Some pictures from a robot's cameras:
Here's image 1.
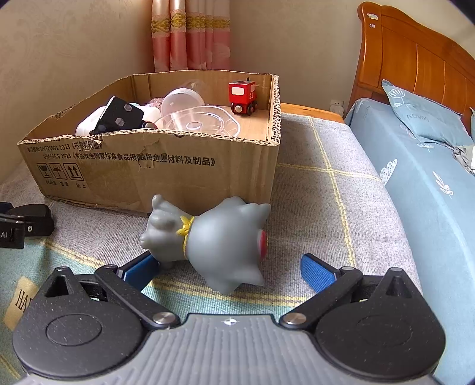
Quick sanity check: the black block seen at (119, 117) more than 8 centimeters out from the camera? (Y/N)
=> Y
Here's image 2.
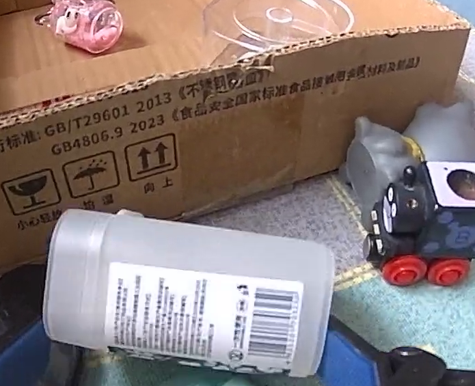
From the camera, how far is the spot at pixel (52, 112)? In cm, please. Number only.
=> 16.3
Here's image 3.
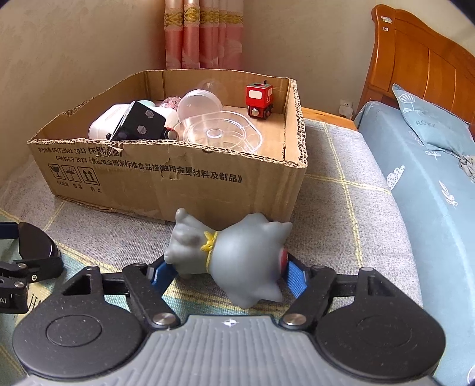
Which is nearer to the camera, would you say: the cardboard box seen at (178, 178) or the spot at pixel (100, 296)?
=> spot at pixel (100, 296)
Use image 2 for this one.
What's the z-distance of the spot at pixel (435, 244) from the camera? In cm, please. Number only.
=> 19.1
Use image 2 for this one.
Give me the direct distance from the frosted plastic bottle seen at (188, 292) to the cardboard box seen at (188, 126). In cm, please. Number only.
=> 8.0
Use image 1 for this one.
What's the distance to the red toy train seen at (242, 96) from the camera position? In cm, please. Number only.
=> 27.8
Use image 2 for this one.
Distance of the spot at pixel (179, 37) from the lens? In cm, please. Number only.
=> 31.7
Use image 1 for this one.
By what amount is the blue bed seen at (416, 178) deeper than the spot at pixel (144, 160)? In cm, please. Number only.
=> 34.6
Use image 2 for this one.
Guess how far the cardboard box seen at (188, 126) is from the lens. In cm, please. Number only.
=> 19.4
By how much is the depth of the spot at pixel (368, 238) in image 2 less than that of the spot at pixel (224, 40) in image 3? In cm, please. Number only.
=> 51.3
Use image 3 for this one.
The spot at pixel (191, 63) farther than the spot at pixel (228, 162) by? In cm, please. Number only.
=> 46.6
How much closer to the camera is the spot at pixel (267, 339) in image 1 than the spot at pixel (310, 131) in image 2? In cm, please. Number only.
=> 17.5
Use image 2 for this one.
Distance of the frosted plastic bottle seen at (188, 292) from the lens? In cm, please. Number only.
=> 13.2
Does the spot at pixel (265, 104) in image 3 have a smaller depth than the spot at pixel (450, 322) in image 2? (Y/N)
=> N
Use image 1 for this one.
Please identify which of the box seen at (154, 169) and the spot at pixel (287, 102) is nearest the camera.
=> box seen at (154, 169)
